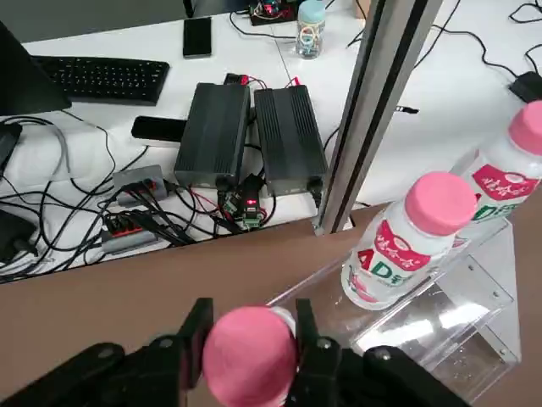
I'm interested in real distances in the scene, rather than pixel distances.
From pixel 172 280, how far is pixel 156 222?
0.346 ft

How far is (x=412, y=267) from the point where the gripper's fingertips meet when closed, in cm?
15.1

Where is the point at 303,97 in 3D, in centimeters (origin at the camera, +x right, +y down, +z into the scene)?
(6.8, -24.2, 71.6)

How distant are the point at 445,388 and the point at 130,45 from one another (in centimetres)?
103.4

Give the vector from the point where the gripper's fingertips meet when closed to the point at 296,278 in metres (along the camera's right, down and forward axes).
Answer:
(0.051, 0.072, 0.419)

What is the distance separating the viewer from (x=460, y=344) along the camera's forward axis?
0.508 m

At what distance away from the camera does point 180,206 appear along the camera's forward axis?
2.135ft

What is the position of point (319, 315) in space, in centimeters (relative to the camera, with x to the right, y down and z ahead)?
(6.9, 15.8, 48.2)

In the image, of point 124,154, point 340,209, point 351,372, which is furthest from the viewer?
point 124,154

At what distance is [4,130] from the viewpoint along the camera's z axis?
0.721m

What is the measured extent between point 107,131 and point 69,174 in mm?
130

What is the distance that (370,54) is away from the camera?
28.8 centimetres

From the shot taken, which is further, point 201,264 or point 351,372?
point 201,264

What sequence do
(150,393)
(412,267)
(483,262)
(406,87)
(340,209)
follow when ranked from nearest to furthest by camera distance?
(150,393) < (412,267) < (483,262) < (340,209) < (406,87)

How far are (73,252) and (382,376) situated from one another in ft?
2.156

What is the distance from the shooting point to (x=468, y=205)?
0.678 feet

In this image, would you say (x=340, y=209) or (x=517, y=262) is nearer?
(x=340, y=209)

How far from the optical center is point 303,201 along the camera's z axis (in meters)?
0.657

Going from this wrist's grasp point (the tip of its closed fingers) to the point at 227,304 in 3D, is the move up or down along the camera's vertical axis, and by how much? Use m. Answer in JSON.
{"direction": "down", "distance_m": 0.113}

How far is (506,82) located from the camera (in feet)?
2.638

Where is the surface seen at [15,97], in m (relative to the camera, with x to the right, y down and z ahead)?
(-0.460, -0.199, 0.584)

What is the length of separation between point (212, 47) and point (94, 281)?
65.3 centimetres

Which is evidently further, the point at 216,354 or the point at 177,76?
the point at 177,76

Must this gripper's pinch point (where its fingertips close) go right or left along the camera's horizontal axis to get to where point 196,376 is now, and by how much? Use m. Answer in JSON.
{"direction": "left", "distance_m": 0.020}

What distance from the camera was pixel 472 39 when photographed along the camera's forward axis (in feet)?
2.891

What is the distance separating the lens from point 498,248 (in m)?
0.404

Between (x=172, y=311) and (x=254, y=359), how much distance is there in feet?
1.530
